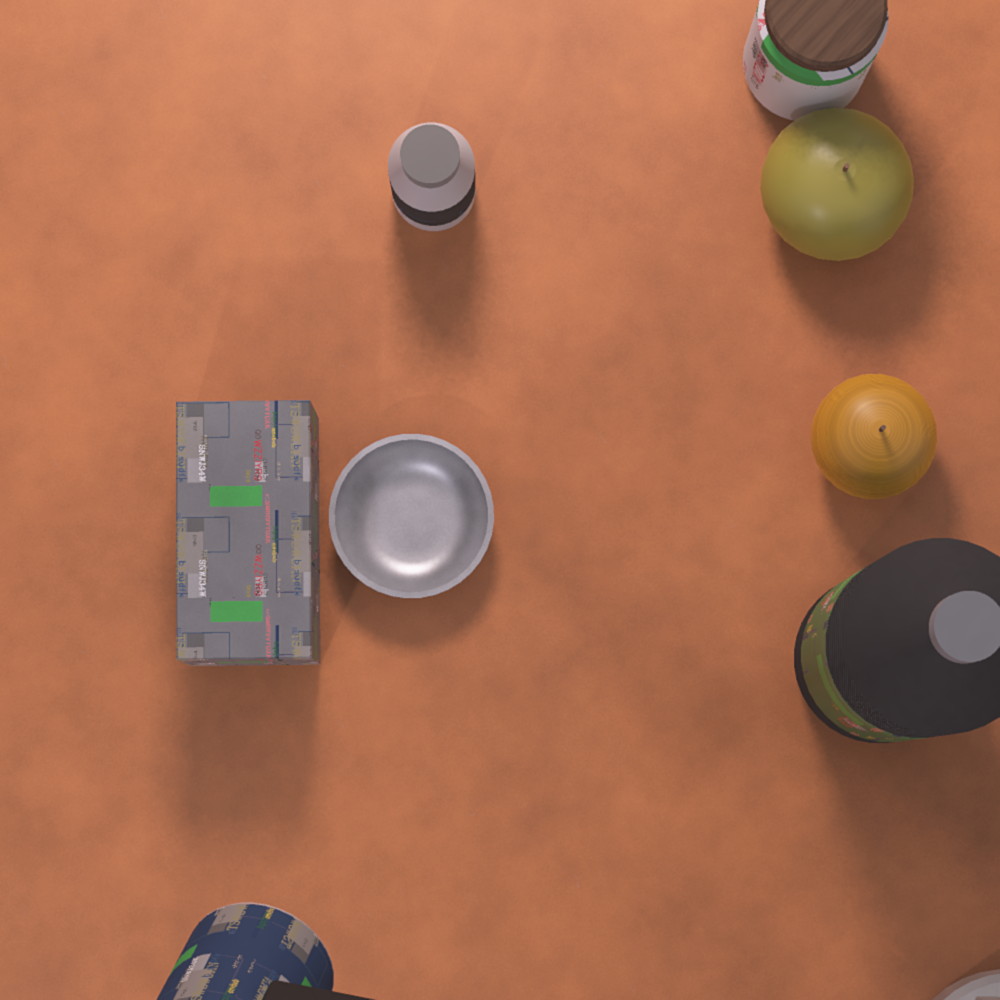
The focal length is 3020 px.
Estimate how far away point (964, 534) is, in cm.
158.6
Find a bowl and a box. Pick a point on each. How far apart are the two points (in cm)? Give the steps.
Bowl: pixel (411, 515), depth ≈ 158.3 cm
Box: pixel (247, 533), depth ≈ 151.0 cm
Offset across the image ≈ 8.0 cm
Depth offset = 158.3 − 151.0 = 7.3 cm
Straight-line distance = √(offset across the image² + depth offset²) = √(8.0² + 7.3²) = 10.8 cm
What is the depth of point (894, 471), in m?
1.54
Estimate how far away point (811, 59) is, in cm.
149.0
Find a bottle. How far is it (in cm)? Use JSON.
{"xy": [906, 645], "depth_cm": 130.8}
